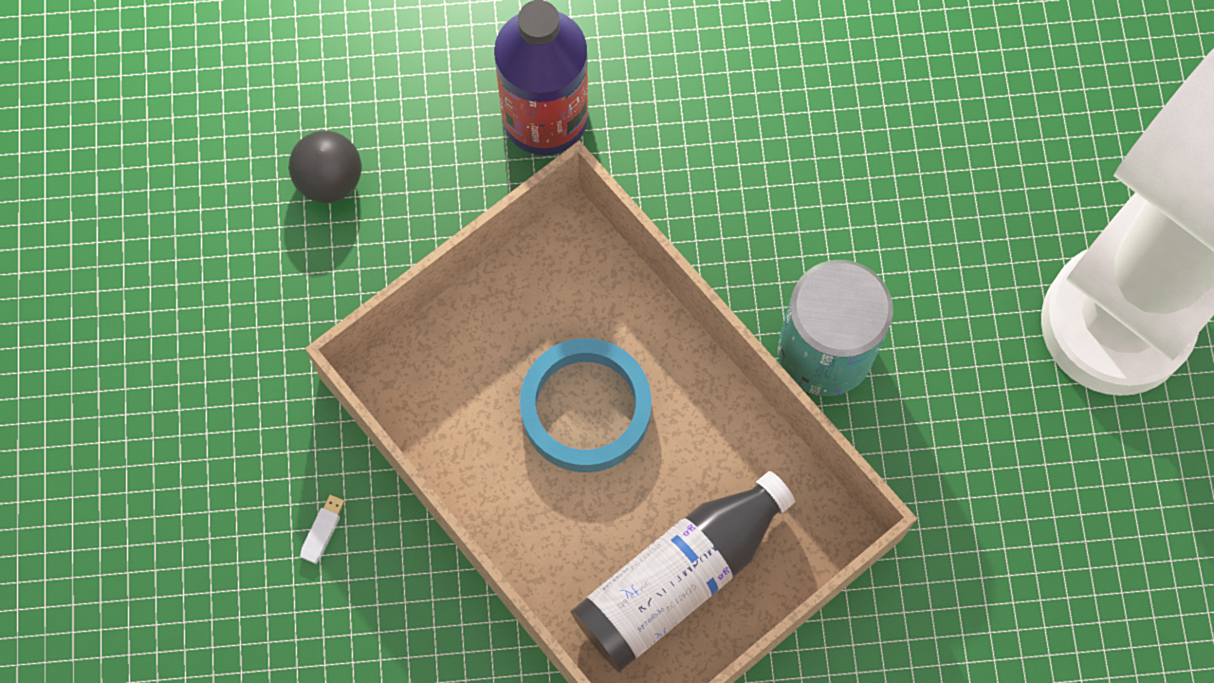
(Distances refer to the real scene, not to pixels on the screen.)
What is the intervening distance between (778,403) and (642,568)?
0.564 ft

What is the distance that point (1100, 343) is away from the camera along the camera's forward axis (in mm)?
1426

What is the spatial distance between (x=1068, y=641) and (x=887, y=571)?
0.142m

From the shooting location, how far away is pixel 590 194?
148.4 centimetres

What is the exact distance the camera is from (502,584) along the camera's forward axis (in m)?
1.329

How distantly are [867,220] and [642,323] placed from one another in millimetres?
199

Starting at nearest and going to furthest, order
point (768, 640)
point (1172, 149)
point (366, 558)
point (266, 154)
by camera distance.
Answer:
point (1172, 149) < point (768, 640) < point (366, 558) < point (266, 154)

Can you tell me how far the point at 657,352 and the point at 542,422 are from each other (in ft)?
0.345

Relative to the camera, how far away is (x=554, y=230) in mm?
1488

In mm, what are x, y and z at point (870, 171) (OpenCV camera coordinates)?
(210, -136, 1507)

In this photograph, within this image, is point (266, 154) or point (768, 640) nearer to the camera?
point (768, 640)

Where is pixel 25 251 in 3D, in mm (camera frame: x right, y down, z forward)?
(-458, -71, 1484)

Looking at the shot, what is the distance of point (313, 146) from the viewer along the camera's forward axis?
1452 mm

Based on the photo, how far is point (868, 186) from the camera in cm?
150.3

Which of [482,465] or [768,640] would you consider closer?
[768,640]

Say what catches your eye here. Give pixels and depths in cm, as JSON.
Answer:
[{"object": "can", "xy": [835, 326], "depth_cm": 135.1}]

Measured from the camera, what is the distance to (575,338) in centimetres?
146.1

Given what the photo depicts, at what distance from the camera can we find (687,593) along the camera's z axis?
1.350m
